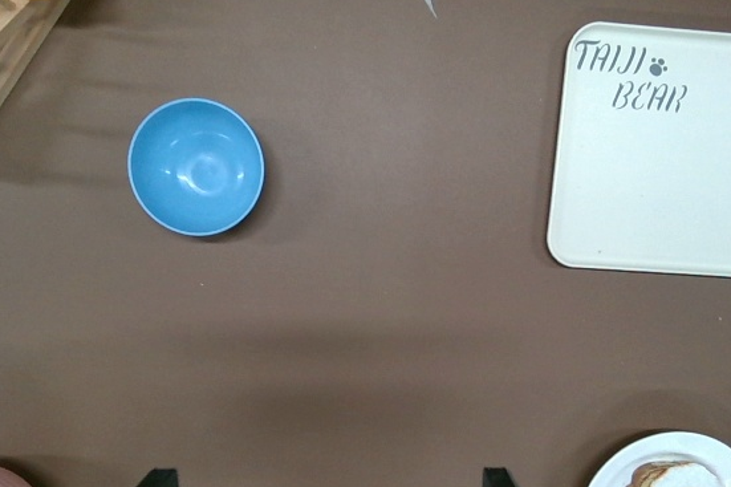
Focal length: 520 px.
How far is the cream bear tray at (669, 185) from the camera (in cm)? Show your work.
Actual size ~ 26.6 cm
Opposite edges: (665, 271), (680, 30)
Size in pixels = sqrt((680 - 665)**2 + (271 - 30)**2) = 241 px
Depth = focal length * actual size / size in pixels = 520 * 26.6 / 241 = 57.4 cm
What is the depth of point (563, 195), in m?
0.577
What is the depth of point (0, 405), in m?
0.588
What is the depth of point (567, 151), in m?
0.571
